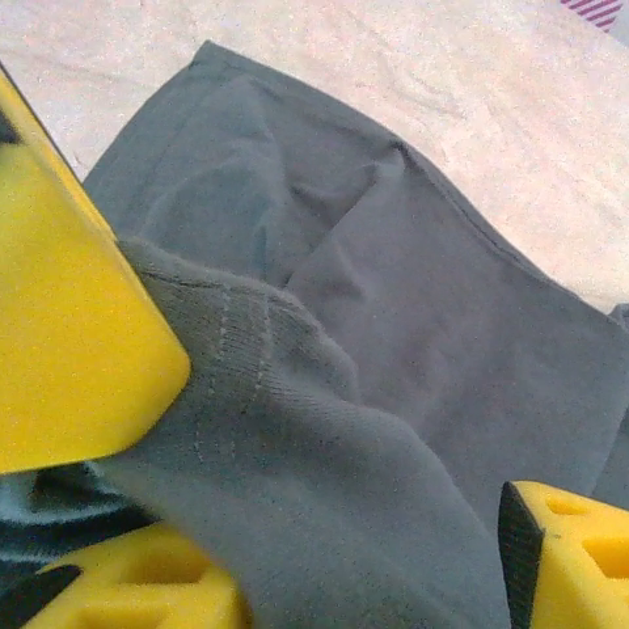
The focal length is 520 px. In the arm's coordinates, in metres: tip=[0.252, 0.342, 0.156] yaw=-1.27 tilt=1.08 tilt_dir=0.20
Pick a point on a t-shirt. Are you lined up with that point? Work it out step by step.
T-shirt: at (412, 341)
Where the gripper would land if it went straight down: (336, 601)
Error right in the image ≈ 0.030 m
Error up in the image ≈ 0.116 m
Image right, in the arm's axes = (cos(yaw), sin(yaw)) = (cos(-1.27), sin(-1.27)) = (0.296, -0.955)
Image up, in the arm's axes = (-sin(yaw), cos(yaw)) = (0.955, 0.296)
Move = error right · image right + error up · image up = 0.030 · (0.296, -0.955) + 0.116 · (0.955, 0.296) = (0.120, 0.006) m
New position = tip + move = (0.252, 0.342) + (0.120, 0.006) = (0.372, 0.348) m
Length of the move = √(0.120² + 0.006²) = 0.120 m
Lined up (within 0.02 m)? 0.120 ≥ 0.02, so no
